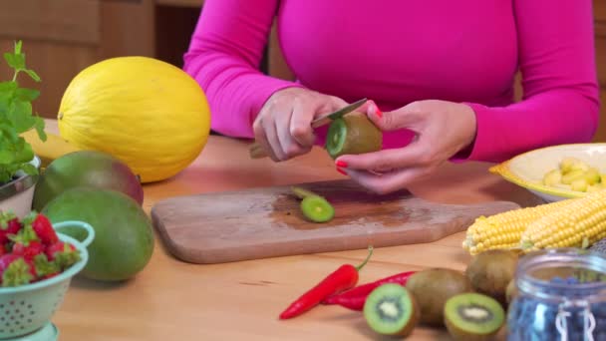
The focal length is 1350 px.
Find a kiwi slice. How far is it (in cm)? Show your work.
Location: (391, 310)
Edge pixels: (368, 296), (415, 325)
Size in the image = √((415 - 368)² + (325 - 296)²) = 55 px
Physical size ≈ 5.1 cm
Depth = focal length × physical size / size in the image = 1350 × 5.1 / 55 = 125.2 cm
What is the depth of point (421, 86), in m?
2.030
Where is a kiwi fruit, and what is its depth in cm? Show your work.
Location: (436, 291)
Edge pixels: (419, 309), (456, 271)
Size in the image = √((456 - 419)² + (309 - 271)²) = 53 px
Physical size ≈ 5.1 cm
Depth = focal length × physical size / size in the image = 1350 × 5.1 / 53 = 129.9 cm
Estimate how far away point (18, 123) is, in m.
1.371
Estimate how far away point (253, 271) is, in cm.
144.5
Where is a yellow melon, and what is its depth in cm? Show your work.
Location: (137, 115)
Edge pixels: (63, 95), (208, 133)
Size in the image = √((208 - 63)² + (133 - 95)²) = 150 px
Physical size ≈ 18.8 cm
Depth = focal length × physical size / size in the image = 1350 × 18.8 / 150 = 169.2 cm
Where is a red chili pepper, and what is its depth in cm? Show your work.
Location: (326, 288)
Edge pixels: (280, 318), (372, 253)
Size in the image = √((372 - 280)² + (318 - 253)²) = 113 px
Physical size ≈ 11.3 cm
Depth = focal length × physical size / size in the image = 1350 × 11.3 / 113 = 135.0 cm
